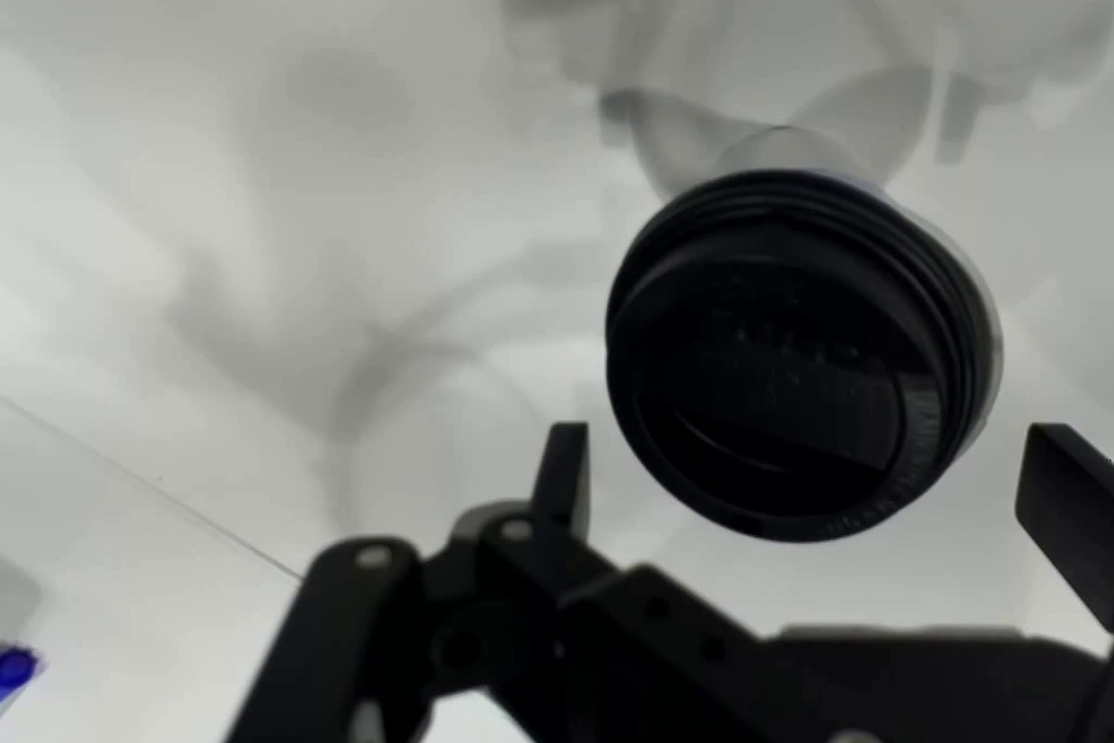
| the lid grip opening | 8 cm. |
| the lid depth value | 15 cm. |
